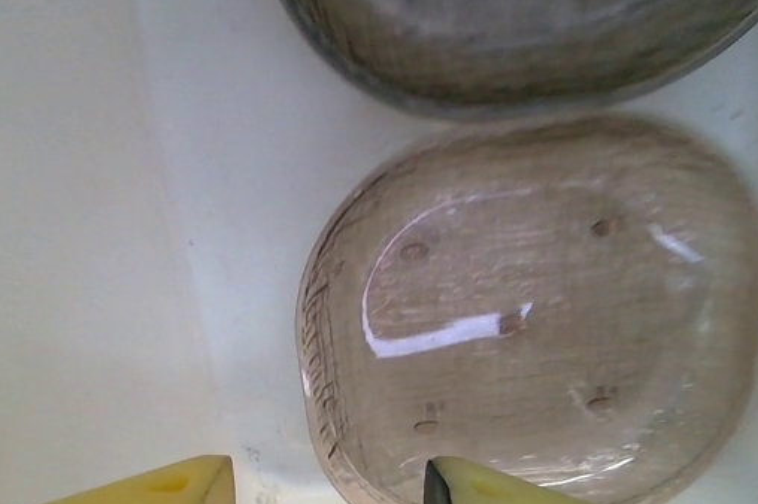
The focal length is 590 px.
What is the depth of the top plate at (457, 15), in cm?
15.5
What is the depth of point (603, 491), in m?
0.225
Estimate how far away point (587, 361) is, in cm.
21.2
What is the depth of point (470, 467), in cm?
8.6
